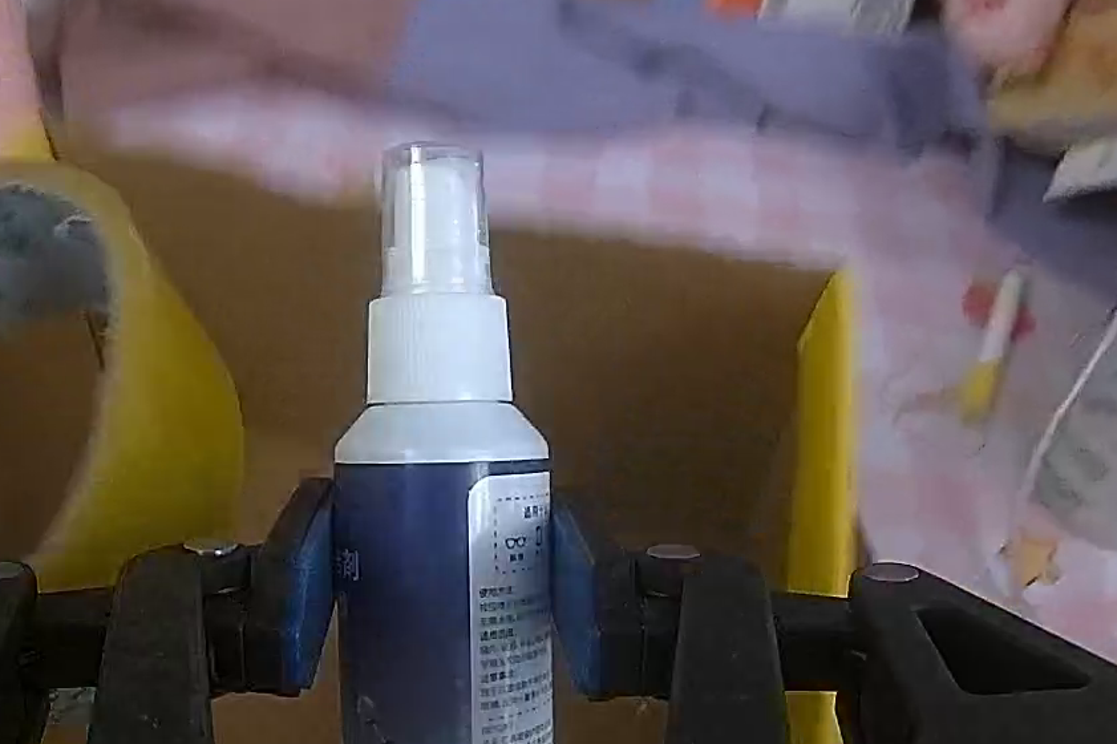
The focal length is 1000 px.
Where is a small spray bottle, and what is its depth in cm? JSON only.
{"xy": [442, 473], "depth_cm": 11.8}
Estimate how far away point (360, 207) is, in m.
0.263
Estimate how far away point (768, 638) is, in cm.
7.6
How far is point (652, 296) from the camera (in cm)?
26.2
